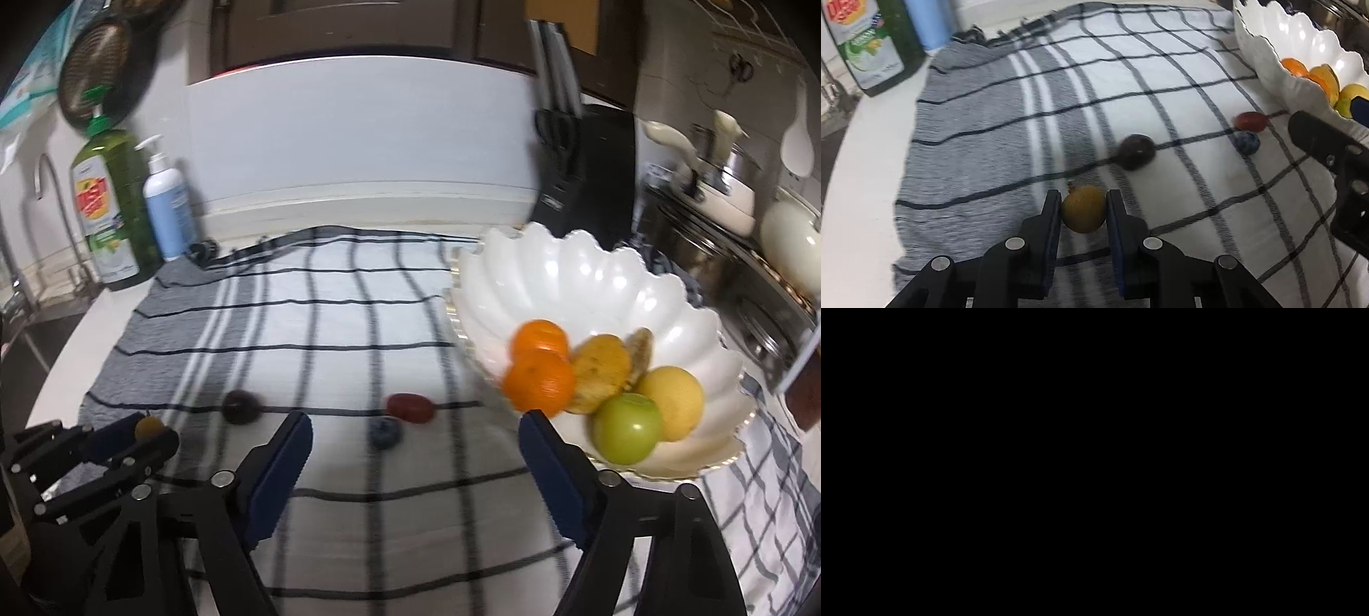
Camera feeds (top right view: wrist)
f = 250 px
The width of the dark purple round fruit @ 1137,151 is 2.4 cm.
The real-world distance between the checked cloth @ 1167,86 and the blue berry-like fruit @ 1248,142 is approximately 9.8 cm.
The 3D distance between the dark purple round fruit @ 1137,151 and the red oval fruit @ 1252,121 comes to 11.8 cm.
